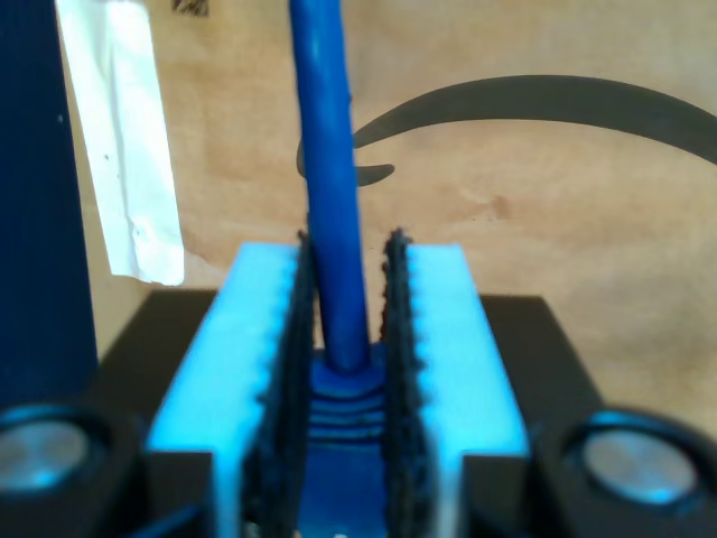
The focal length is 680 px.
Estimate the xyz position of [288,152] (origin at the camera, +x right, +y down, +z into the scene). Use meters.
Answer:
(-0.042, -0.062, 0.370)

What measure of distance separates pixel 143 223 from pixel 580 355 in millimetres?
275

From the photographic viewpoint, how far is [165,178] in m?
0.385

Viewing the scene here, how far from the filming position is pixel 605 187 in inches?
14.45

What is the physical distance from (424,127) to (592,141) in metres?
0.087

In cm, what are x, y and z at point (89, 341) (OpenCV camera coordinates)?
(-19.4, 5.2, 48.0)

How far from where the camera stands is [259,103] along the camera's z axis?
14.06 inches

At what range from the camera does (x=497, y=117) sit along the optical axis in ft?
1.160

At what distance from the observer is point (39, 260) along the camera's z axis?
0.447 m

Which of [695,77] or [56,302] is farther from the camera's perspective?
[56,302]

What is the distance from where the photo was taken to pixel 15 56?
0.364m

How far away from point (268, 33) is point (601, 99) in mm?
169

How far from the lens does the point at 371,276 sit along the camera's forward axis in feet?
1.331

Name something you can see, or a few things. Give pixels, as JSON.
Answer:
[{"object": "cable", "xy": [335, 202]}]

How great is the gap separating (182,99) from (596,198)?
22.7 cm

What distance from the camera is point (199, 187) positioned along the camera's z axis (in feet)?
1.265
